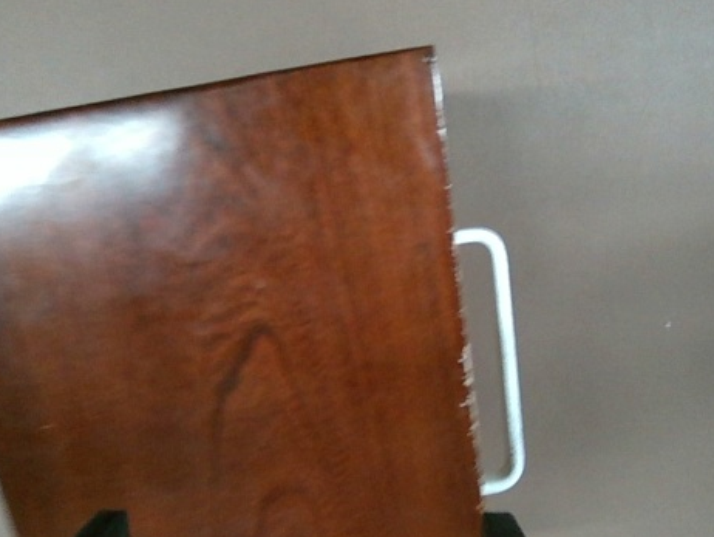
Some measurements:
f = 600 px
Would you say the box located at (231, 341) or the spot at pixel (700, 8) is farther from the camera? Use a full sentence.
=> In this photo, of the box located at (231, 341) and the spot at pixel (700, 8), the more distant one is the spot at pixel (700, 8).
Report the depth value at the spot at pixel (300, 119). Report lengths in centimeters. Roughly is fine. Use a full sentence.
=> Relative to the camera, the spot at pixel (300, 119) sits at a depth of 28 cm.
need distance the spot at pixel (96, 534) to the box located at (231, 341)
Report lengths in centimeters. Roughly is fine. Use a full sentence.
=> The segment joining the spot at pixel (96, 534) and the box located at (231, 341) has a length of 17 cm.
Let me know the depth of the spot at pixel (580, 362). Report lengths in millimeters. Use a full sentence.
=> The spot at pixel (580, 362) has a depth from the camera of 519 mm.
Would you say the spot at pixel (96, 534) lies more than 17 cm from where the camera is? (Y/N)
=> N
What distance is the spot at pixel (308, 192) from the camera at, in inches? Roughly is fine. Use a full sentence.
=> In this image, the depth of the spot at pixel (308, 192) is roughly 11 in.
